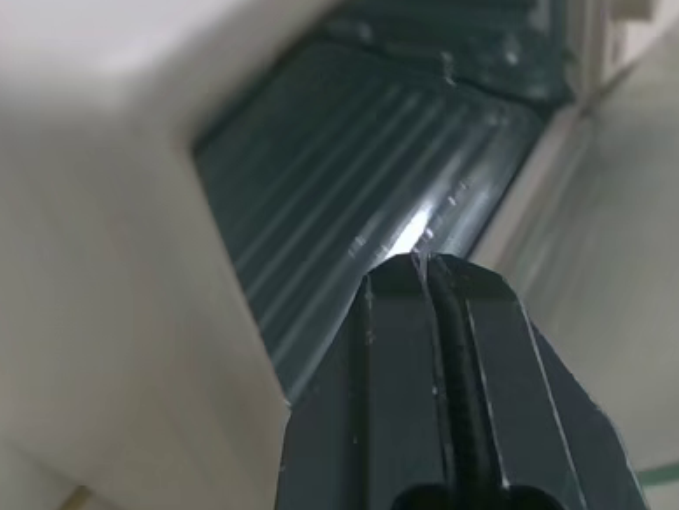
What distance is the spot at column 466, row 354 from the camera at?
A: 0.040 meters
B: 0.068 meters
B
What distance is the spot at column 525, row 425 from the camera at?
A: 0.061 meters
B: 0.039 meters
A
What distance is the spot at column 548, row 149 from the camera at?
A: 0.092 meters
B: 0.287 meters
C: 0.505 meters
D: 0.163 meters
B
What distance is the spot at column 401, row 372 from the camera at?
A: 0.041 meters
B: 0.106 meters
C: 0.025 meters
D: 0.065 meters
D
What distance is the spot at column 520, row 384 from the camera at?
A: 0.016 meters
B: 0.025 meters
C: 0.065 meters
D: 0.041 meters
C
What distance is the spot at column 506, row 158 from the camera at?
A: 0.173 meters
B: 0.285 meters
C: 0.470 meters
B
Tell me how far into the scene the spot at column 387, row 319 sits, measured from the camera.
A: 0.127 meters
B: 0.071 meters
B
